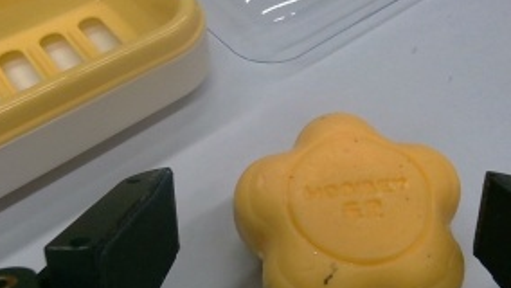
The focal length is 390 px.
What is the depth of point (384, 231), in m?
0.095
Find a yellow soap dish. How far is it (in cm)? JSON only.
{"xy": [40, 29], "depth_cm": 16.9}
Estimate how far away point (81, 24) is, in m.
0.175
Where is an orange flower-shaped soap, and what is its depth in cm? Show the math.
Location: (348, 200)
Endpoints: (244, 238), (456, 208)
Size in pixels = sqrt((456 - 244)**2 + (238 - 208)**2) = 214 px
True size ~ 5.7 cm
Depth = focal length * true size / size in pixels = 390 * 5.7 / 214 = 10.4 cm
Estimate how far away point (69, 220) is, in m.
0.132
